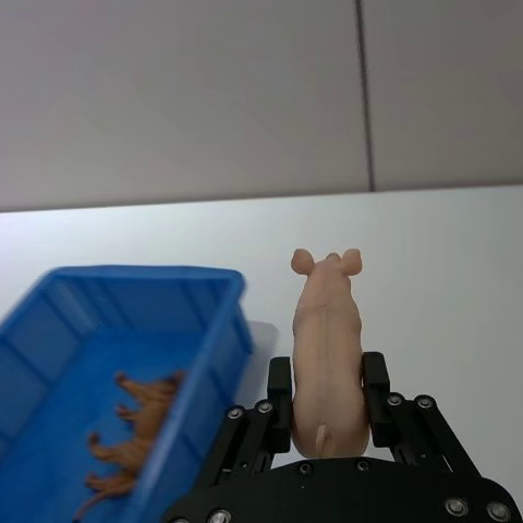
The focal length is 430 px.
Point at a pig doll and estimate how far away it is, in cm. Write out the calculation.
Pixel: (327, 350)
Edge pixels: (292, 353), (361, 353)
Apparent size = 361 - 292 = 69 px
True size ≈ 2.7 cm
Distance from the camera = focal length · true size / apparent size = 430 · 2.7 / 69 = 16.8 cm
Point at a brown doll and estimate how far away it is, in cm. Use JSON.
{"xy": [137, 430], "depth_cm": 29.3}
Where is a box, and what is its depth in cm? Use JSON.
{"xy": [34, 339], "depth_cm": 33.4}
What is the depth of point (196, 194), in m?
0.552
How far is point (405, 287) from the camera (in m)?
0.388
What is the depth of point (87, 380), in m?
0.351
